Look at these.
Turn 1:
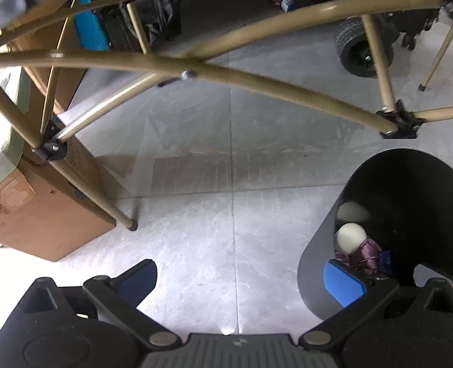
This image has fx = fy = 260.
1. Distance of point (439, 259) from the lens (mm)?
279 millimeters.
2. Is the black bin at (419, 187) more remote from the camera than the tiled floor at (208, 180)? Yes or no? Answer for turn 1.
No.
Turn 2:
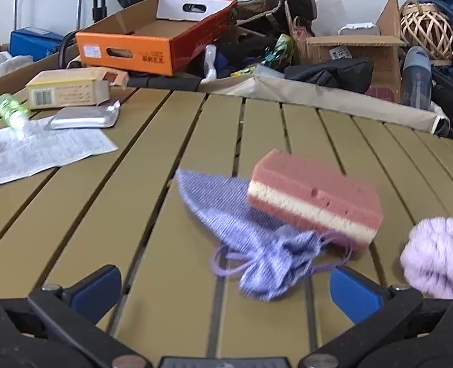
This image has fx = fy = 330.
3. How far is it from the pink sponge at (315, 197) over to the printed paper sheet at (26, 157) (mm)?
300 millimeters.
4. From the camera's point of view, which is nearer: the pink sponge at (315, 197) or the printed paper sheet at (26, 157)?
The pink sponge.
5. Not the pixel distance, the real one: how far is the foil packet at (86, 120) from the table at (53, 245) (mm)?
215 millimeters.
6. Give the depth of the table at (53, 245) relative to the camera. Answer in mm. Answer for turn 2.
220 millimeters.
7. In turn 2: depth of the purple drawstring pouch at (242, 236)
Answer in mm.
209 millimeters.
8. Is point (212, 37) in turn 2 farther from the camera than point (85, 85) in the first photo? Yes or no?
No.
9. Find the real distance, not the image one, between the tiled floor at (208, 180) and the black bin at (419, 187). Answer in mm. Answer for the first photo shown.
411 millimeters.
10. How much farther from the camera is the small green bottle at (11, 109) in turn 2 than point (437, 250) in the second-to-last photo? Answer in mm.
79 millimeters.
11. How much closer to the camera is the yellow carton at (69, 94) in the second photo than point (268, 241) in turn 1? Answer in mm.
76 millimeters.
